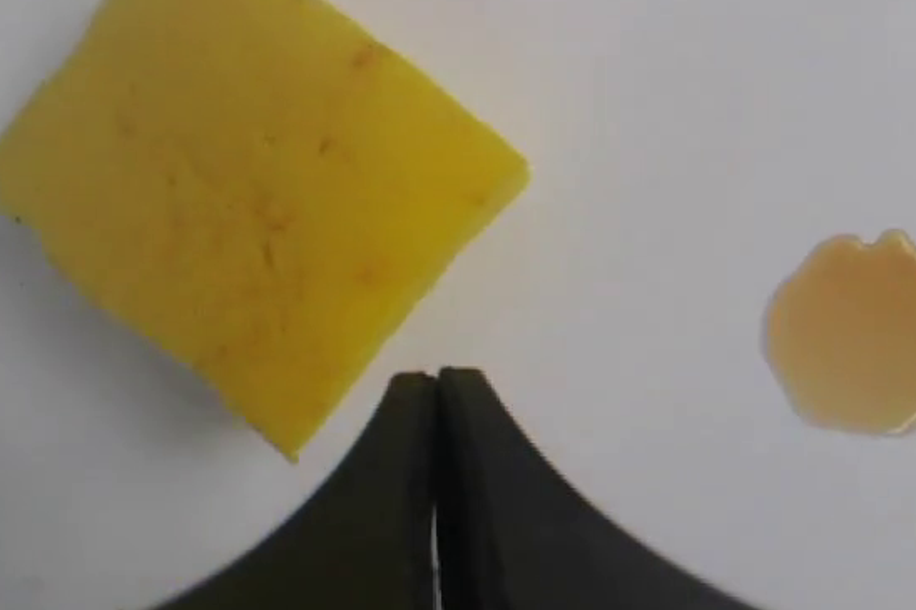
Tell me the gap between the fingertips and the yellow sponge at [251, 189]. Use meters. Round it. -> ~0.11 meters
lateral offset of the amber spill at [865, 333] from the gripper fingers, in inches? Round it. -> right 5 inches
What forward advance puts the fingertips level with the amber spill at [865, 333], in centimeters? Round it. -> ~11 centimeters
